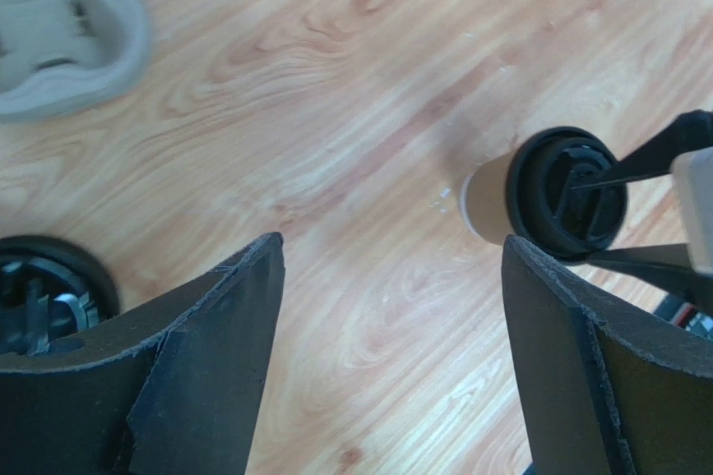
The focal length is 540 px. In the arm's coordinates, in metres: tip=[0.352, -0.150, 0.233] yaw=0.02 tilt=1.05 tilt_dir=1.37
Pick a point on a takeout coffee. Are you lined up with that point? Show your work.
Takeout coffee: pixel (483, 213)
Going straight down, the gripper lands at: (274, 253)
Gap right in the picture ~ 0.139 m
Gap up in the picture ~ 0.029 m
Picture right, in the arm's axes = (cos(yaw), sin(yaw)) = (cos(0.02), sin(0.02)) = (1.000, 0.020)
Picture up, in the arm's axes = (-sin(yaw), cos(yaw)) = (-0.020, 1.000)
Move = gap right * picture right + gap up * picture up = 0.139 * (1.000, 0.020) + 0.029 * (-0.020, 1.000) = (0.138, 0.032) m
Goal = tip + move = (0.352, -0.150) + (0.138, 0.032) = (0.490, -0.118) m
Length of the move = sqrt(0.138**2 + 0.032**2) = 0.142 m
Lined up (within 0.02 m)? 0.142 >= 0.02, so no
